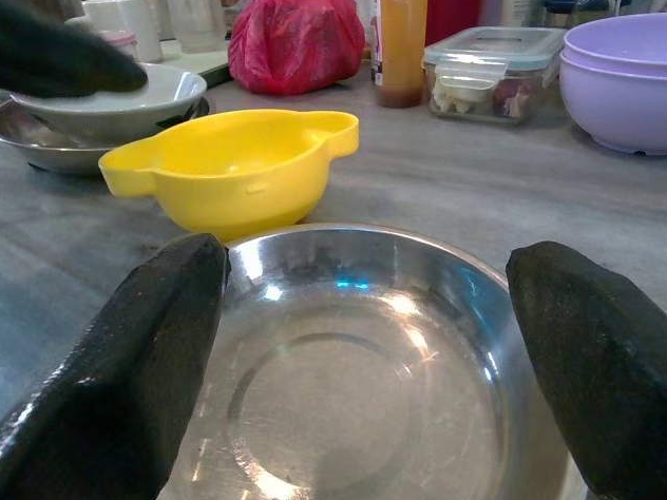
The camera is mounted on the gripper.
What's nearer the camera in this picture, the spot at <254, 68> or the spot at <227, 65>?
The spot at <254, 68>.
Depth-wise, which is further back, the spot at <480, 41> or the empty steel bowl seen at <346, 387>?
The spot at <480, 41>.
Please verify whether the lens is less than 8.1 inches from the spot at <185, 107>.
Nope.
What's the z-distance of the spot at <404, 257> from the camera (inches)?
Approx. 7.8 inches.
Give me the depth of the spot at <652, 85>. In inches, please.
Approx. 10.9 inches.
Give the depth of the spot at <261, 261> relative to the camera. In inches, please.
Approx. 8.2 inches.
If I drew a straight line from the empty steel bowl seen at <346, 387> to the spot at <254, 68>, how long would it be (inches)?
Approx. 16.9 inches.
